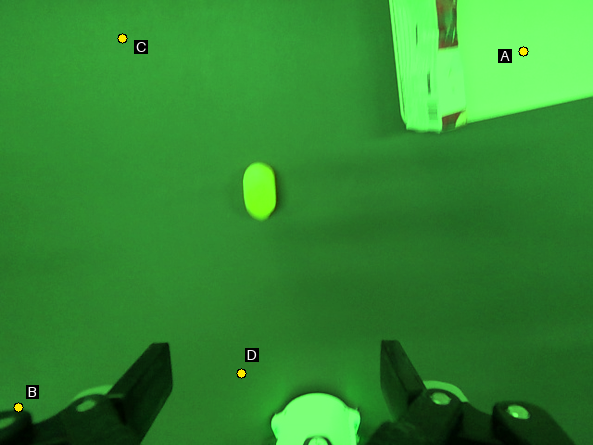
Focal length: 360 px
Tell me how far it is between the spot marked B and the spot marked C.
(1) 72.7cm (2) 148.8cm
(1) 72.7cm
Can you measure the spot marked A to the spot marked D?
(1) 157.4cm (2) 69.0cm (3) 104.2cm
(2) 69.0cm
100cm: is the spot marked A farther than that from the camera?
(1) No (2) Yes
(1) No
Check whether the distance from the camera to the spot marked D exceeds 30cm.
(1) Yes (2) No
(1) Yes
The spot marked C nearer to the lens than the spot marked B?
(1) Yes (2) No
(1) Yes
